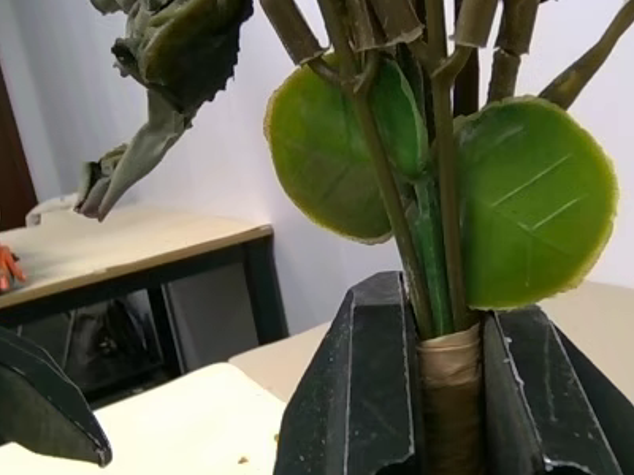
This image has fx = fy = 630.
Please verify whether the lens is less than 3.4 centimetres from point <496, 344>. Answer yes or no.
no
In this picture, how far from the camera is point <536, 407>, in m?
approx. 0.064 metres
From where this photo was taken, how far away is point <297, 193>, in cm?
approx. 8.7 centimetres
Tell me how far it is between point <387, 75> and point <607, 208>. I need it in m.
approx. 0.033 metres
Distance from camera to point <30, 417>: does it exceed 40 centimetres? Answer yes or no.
no
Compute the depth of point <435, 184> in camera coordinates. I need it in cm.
approx. 7.9 centimetres
